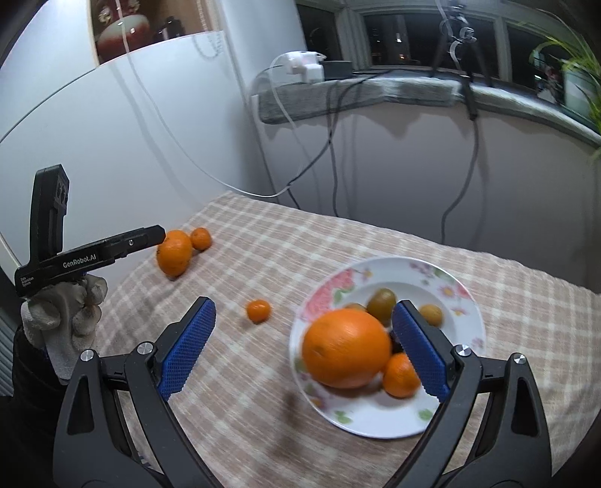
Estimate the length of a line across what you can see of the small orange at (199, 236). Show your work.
True span ≈ 4.0 cm
Edges: (195, 228), (206, 249)
Span in the image = √((206 - 195)² + (249 - 228)²) = 24 px
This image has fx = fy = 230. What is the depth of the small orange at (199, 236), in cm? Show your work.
Distance from the camera = focal length · true span / span in the image = 230 · 4.0 / 24 = 38.3 cm
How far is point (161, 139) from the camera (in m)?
0.367
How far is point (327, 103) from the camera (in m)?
0.387
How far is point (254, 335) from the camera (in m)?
0.238
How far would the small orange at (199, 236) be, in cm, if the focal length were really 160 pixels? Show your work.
Distance from the camera = focal length · true span / span in the image = 160 · 4.0 / 24 = 26.7 cm
